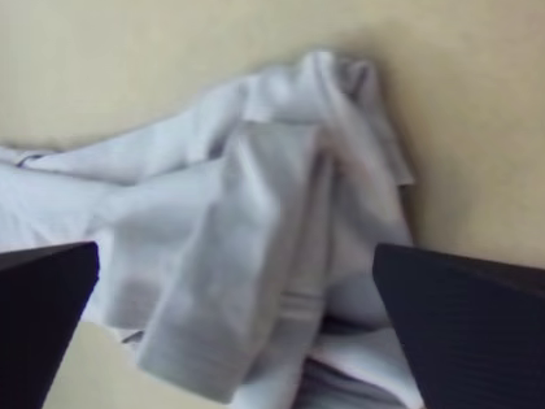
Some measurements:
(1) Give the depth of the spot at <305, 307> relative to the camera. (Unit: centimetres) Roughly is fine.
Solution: The spot at <305, 307> sits about 17 cm away.
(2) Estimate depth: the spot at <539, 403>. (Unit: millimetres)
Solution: Roughly 53 mm from the viewpoint.
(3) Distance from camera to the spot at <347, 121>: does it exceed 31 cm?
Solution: no
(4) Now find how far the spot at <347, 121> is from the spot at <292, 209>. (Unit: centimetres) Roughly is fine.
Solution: The distance is about 4 cm.
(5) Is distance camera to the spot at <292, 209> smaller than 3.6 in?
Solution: no
